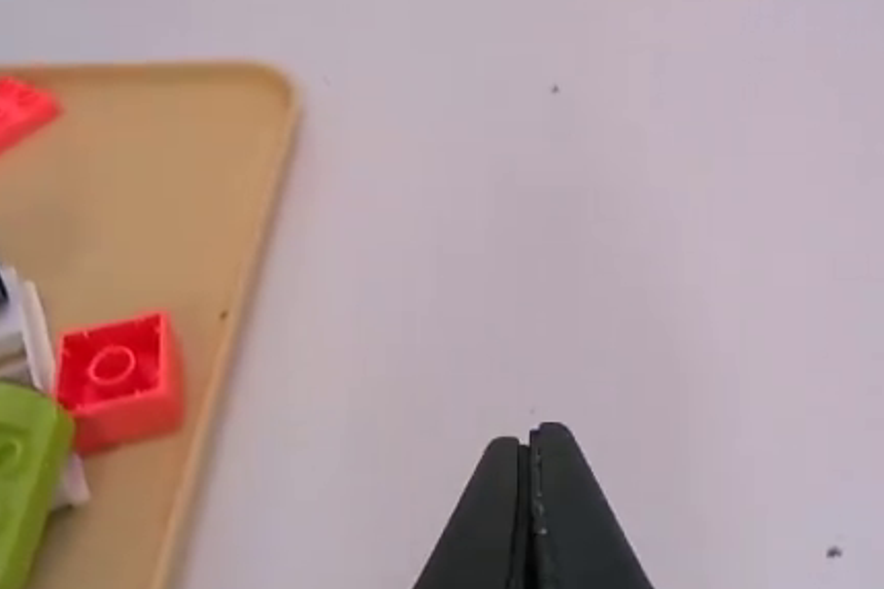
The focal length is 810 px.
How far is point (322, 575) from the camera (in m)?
0.22
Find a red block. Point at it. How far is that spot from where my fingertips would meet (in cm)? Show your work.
Where the fingertips would meet: pixel (530, 474), depth ~ 9.5 cm
Red block: pixel (118, 371), depth ~ 24.5 cm
Forward = object depth - fingertip depth = 24.5 - 9.5 = 15.0 cm
Right of the fingertips ~ -12.6 cm
Down from the fingertips ~ 2.4 cm
Total distance = sqrt(forward**2 + right**2 + down**2) = sqrt(15.0**2 + (-12.6)**2 + 2.4**2) = 19.7 cm
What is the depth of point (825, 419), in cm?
25.7
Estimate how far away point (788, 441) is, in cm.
25.2
